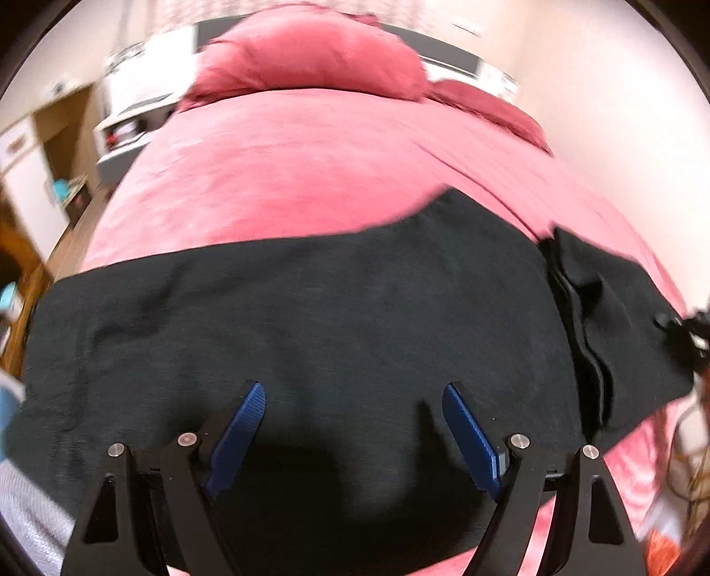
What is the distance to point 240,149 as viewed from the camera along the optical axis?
0.310 m

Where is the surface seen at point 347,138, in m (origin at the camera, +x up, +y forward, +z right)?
(0.259, 0.361, -0.008)

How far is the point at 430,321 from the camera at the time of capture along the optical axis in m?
0.162

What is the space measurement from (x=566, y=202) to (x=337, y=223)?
56.1 cm

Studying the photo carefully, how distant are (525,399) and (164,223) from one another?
0.336 meters

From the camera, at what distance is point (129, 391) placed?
0.104 meters

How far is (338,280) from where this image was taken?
161 mm

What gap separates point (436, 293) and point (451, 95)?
1.338m

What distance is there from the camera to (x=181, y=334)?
0.131 m

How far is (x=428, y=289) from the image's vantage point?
172 mm

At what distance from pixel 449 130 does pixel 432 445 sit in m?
0.672

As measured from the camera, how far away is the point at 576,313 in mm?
178

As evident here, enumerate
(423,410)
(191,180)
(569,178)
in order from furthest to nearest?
(569,178), (191,180), (423,410)

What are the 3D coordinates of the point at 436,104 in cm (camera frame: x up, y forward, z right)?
(81.9, 83.8, 34.0)

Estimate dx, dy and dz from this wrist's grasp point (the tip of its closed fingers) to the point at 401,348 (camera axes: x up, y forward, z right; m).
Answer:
(0.011, 0.019, 0.027)

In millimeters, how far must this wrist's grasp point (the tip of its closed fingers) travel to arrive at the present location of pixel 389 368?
23

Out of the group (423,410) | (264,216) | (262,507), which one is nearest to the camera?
(262,507)

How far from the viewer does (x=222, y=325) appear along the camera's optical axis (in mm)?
140

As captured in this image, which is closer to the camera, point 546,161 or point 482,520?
point 482,520

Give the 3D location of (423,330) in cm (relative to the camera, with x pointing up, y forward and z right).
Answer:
(-1.4, 15.8, 4.2)

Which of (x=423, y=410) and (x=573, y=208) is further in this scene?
(x=573, y=208)

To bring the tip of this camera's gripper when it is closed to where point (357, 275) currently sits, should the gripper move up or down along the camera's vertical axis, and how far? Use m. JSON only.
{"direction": "up", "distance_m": 0.054}

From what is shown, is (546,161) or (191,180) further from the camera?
(546,161)

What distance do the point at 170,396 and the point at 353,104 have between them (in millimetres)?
697

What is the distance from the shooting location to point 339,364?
0.138 metres

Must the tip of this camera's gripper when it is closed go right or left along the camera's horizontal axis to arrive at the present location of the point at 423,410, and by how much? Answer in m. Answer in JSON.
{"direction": "right", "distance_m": 0.037}

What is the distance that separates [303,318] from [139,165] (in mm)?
424
